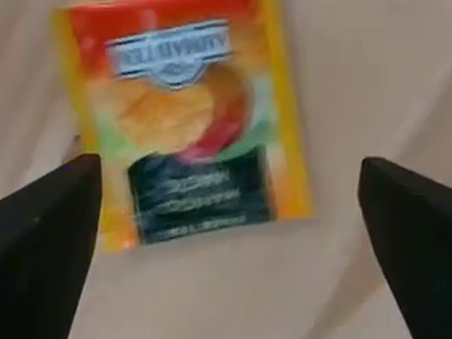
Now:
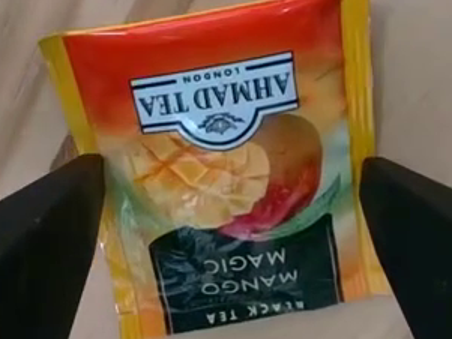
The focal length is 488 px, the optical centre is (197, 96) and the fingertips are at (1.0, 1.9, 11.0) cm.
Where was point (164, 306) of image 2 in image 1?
[138, 221]
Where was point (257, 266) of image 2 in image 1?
[208, 184]
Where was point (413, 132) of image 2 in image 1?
[326, 80]
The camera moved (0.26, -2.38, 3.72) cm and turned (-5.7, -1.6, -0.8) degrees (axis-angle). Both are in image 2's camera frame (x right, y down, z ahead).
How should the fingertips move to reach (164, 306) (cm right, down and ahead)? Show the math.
Same point in image 1: (138, 221)
Lens distortion: small
Corrected for the turn = (138, 221) rotated by (5.7, 1.6, 0.8) degrees = (151, 169)
Disparity in y = 169 - 306 = -137 px
Pixels from centre = 169 - 96 = 73 px
Depth = (focal length * move down - pixels from centre * move ahead) / disparity = (488 * (-2.38) - 73 * 3.72) / (-137) = (-1161.44 - 271.56) / (-137) = -1433 / (-137) = 10.5 cm
Right of the camera = (x - centre x) * depth / focal length = (164 - 197) * 10.5 / 488 = -0.7 cm
Down from the camera = (y - centre y) * depth / focal length = (306 - 96) * 10.5 / 488 = 4.5 cm
Offset = (right, down, depth) - fingertips = (-0.7, 4.5, 10.5) - (1.0, 1.9, 11.0) = (-1.7, 2.6, -0.5) cm
Would closing now pinch that exact spot? no
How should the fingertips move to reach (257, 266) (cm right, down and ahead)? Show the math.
Same point in image 1: (208, 184)
Lens distortion: small
Corrected for the turn = (208, 184) rotated by (5.7, 1.6, 0.8) degrees = (221, 135)
Disparity in y = 135 - 266 = -131 px
Pixels from centre = 135 - 96 = 39 px
Depth = (focal length * move down - pixels from centre * move ahead) / disparity = (488 * (-2.38) - 39 * 3.72) / (-131) = (-1161.44 - 145.08) / (-131) = -1306.52 / (-131) = 10.0 cm
Right of the camera = (x - centre x) * depth / focal length = (257 - 197) * 10.0 / 488 = 1.2 cm
Down from the camera = (y - centre y) * depth / focal length = (266 - 96) * 10.0 / 488 = 3.5 cm
Offset = (right, down, depth) - fingertips = (1.2, 3.5, 10.0) - (1.0, 1.9, 11.0) = (0.2, 1.6, -1.0) cm
Would closing now pinch that exact spot? maybe
